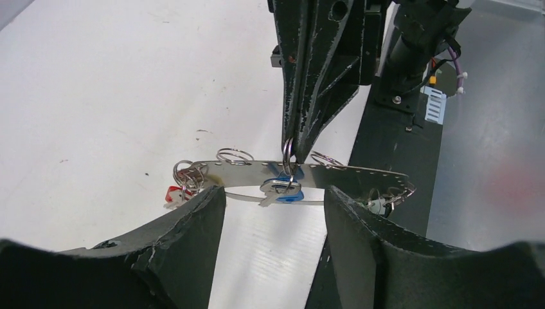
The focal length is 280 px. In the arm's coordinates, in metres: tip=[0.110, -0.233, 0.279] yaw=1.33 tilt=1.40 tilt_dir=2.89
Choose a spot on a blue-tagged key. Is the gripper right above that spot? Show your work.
Blue-tagged key: pixel (283, 193)
Going straight down, the gripper lands at: (270, 265)
Error right in the picture ≈ 0.007 m
Error up in the picture ≈ 0.013 m
Picture right, in the arm's axes = (cos(yaw), sin(yaw)) = (cos(1.33), sin(1.33)) = (0.238, 0.971)
Picture up, in the arm's axes = (-sin(yaw), cos(yaw)) = (-0.971, 0.238)
Move = error right × picture right + error up × picture up = 0.007 × (0.238, 0.971) + 0.013 × (-0.971, 0.238) = (-0.011, 0.010) m
New position = tip + move = (0.110, -0.233) + (-0.011, 0.010) = (0.099, -0.223) m
Length of the move = √((-0.011)² + 0.010²) = 0.015 m
Lined up (within 0.02 m)? 0.015 < 0.02, so yes
